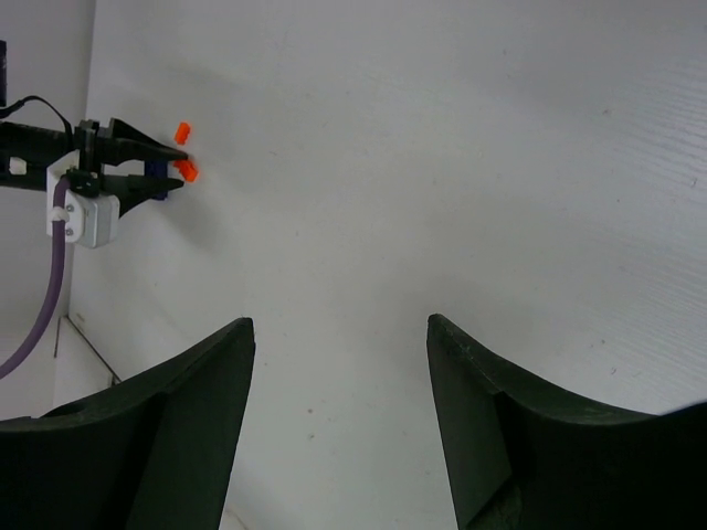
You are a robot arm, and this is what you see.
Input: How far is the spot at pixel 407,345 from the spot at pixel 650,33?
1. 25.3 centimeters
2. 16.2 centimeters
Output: 1
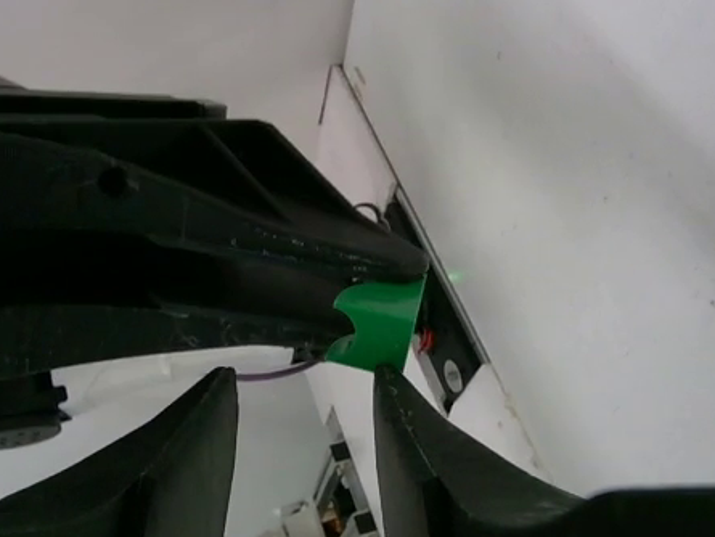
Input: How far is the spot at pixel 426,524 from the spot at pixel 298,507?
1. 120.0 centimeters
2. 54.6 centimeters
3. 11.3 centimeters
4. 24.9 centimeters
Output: 1
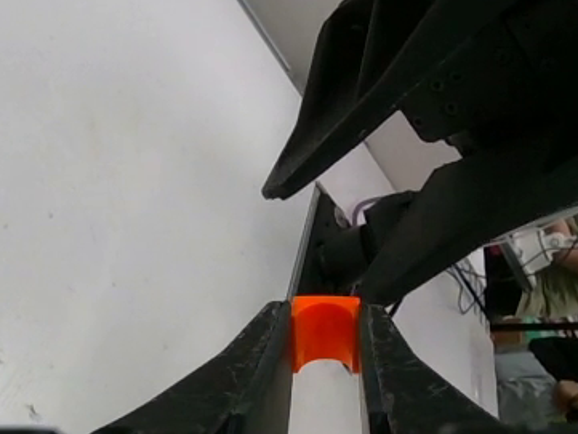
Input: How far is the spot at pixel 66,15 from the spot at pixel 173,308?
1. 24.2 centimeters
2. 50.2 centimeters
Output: 1
